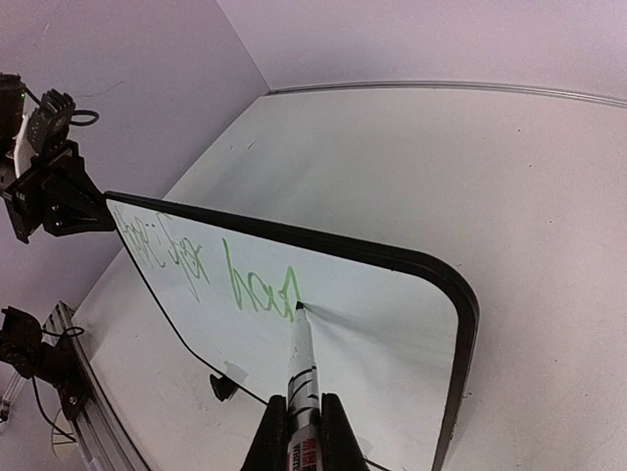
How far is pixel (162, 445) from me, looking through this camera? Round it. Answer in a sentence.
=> Pixel (162, 445) sits about 13 inches away.
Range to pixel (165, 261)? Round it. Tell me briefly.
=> Looks like 9 inches.
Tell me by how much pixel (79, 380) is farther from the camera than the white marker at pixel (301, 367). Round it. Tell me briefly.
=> 13 inches behind.
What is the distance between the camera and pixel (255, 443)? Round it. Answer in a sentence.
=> I'd say 3 inches.
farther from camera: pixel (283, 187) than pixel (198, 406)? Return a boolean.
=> True
